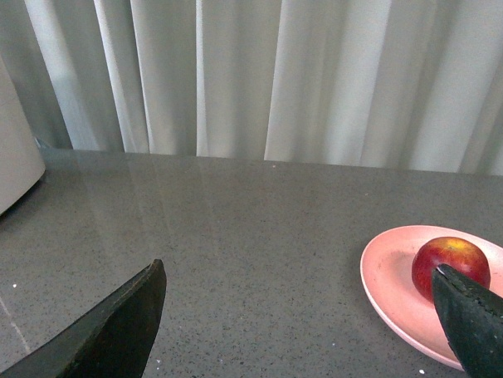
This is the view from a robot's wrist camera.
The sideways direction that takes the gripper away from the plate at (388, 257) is left.
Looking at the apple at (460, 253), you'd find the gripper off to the left in this shot.
